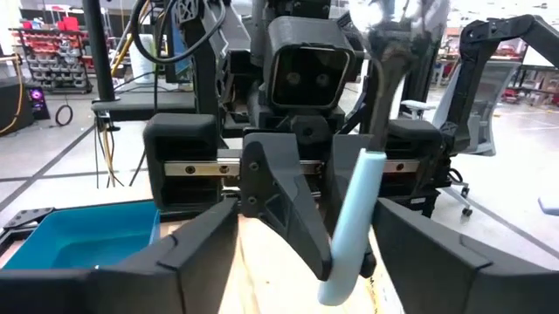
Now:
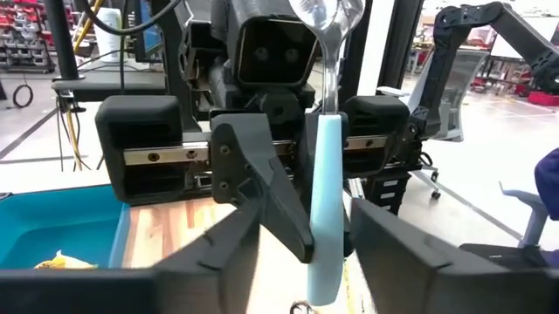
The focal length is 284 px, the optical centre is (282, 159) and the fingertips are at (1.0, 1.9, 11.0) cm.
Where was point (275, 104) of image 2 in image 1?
[305, 125]
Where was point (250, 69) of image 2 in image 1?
[282, 92]
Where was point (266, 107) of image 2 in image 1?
[296, 128]
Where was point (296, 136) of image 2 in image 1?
[324, 157]
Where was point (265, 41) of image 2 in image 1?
[297, 67]
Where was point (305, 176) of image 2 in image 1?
[331, 196]
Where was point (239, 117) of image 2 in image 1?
[269, 136]
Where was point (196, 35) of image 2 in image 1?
[235, 62]
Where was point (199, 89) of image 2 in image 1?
[235, 111]
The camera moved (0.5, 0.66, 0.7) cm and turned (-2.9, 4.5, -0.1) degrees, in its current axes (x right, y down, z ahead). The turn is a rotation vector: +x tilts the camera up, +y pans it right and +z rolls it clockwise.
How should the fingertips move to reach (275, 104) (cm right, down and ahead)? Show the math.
Same point in image 1: (305, 125)
Lens distortion: small
Without the rotation = (305, 125) rotated by (2.9, -4.5, 0.1) degrees = (283, 110)
Parallax in x = 283 − 275 = 8 px, too small to triangulate
Estimated depth ≈ 16.9 cm
Right of the camera = (x − centre x) × depth / focal length = (275 − 282) × 16.9 / 284 = -0.4 cm
Down from the camera = (y − centre y) × depth / focal length = (104 − 159) × 16.9 / 284 = -3.3 cm
Offset = (right, down, depth) − fingertips = (-0.4, -3.3, 16.9) − (1.0, 1.9, 11.0) = (-1.4, -5.2, 5.9) cm
Would the fingertips close on that exact spot? no
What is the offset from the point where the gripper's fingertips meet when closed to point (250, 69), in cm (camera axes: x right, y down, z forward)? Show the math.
Same point in image 1: (282, 92)
Lens distortion: small
Without the rotation = (282, 92) rotated by (2.9, -4.5, 0.1) degrees = (260, 76)
Parallax in x = 260 − 250 = 10 px
Pixels from centre = 260 − 282 = -22 px
Depth = (focal length × move right − pixels from centre × move ahead) / parallax = (284 × 0.5 − (-22) × 0.7) / 10 = (142 − (-15.4)) / 10 = 157.4 / 10 = 15.7 cm
Right of the camera = (x − centre x) × depth / focal length = (250 − 282) × 15.7 / 284 = -1.8 cm
Down from the camera = (y − centre y) × depth / focal length = (69 − 159) × 15.7 / 284 = -5.0 cm
Offset = (right, down, depth) − fingertips = (-1.8, -5.0, 15.7) − (1.0, 1.9, 11.0) = (-2.8, -6.9, 4.7) cm
Would the fingertips close on that exact spot? no
